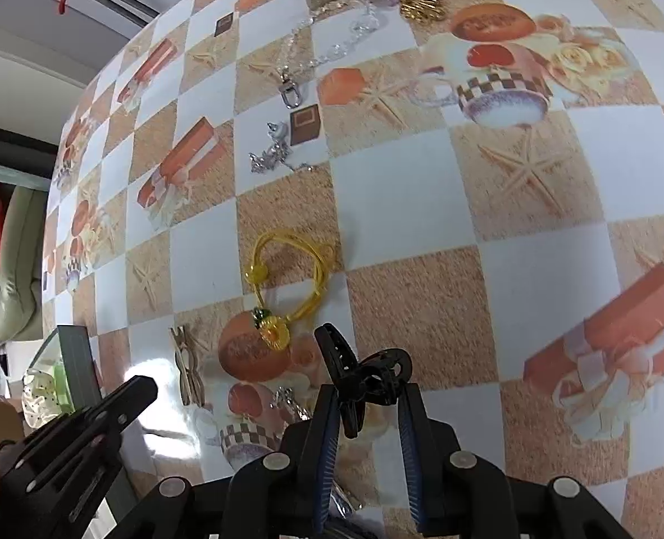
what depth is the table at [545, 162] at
About 0.140 metres.
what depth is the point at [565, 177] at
About 0.135 metres.
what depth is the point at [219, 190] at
About 0.221 metres.
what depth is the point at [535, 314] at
About 0.135 metres.
